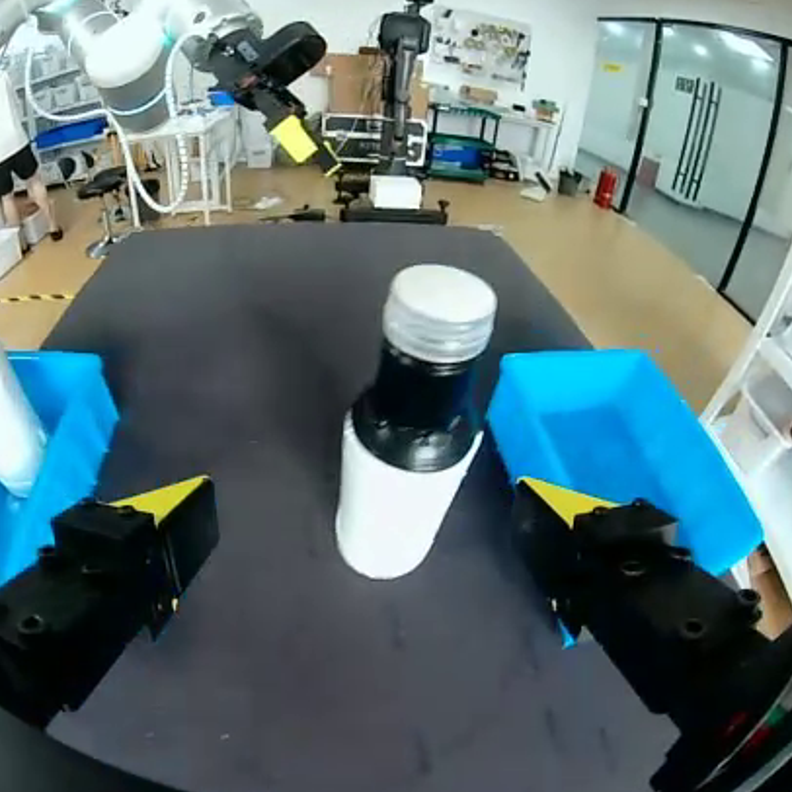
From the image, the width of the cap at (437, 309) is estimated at 3.9 cm.
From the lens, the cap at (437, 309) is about 14.1 cm away.
